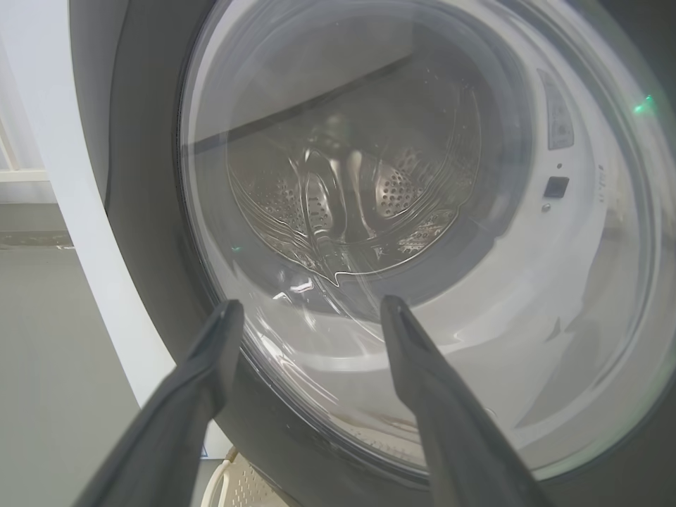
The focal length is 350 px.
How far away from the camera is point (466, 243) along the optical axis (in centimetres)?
39.1

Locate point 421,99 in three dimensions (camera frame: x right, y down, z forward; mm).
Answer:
(77, -142, 319)

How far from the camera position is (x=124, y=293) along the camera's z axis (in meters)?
0.37

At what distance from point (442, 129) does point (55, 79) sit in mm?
342

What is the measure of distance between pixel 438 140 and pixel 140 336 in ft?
1.30

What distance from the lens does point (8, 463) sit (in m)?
0.52

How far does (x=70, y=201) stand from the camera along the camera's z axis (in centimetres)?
31.7

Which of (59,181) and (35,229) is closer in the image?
(59,181)

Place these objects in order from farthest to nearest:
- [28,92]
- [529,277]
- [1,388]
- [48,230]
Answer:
[48,230], [1,388], [529,277], [28,92]

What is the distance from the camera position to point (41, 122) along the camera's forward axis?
27.7cm

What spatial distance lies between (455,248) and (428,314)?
0.273 feet

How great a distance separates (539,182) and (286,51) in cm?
26.9

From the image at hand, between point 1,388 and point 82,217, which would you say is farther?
point 1,388

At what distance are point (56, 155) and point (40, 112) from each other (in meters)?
0.04

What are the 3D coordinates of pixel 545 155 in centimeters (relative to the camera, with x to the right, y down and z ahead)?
(19.7, -9.3, 33.4)

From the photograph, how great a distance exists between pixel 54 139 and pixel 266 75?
19.8 cm

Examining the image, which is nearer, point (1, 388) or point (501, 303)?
point (501, 303)

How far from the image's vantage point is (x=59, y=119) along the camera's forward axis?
10.90 inches

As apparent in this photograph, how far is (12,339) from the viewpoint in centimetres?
74.4

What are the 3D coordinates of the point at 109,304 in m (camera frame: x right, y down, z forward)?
(-0.258, 0.058, 0.377)

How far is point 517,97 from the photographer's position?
0.986 feet

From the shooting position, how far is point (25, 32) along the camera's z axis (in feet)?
0.79

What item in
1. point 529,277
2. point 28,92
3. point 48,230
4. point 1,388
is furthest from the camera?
point 48,230
